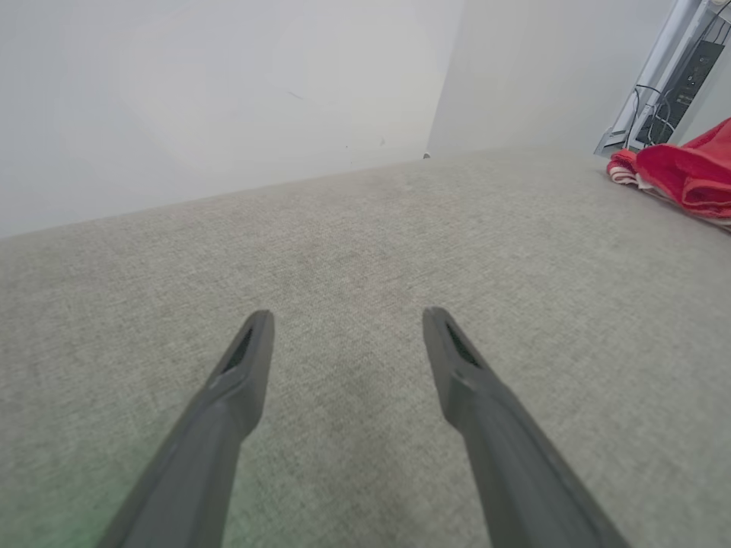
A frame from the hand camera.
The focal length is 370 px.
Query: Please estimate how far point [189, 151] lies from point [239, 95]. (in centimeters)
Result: roughly 7.0 cm
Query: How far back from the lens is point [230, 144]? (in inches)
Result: roughly 13.9 in
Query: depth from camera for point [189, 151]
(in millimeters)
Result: roughly 331 mm
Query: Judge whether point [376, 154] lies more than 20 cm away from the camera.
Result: yes
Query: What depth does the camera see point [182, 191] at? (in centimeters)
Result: roughly 34.7 cm
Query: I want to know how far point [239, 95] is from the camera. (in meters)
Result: roughly 0.334 m
